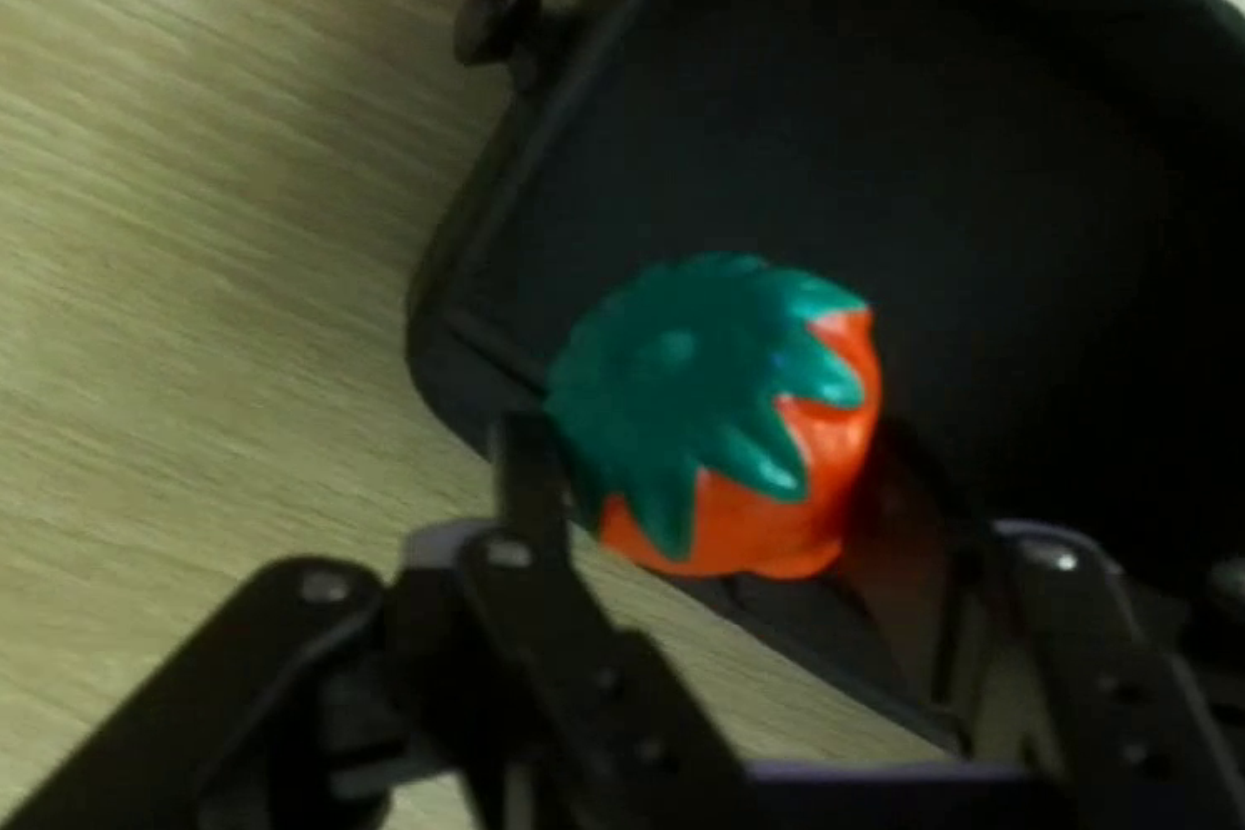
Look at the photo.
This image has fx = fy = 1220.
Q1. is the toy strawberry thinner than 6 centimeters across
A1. yes

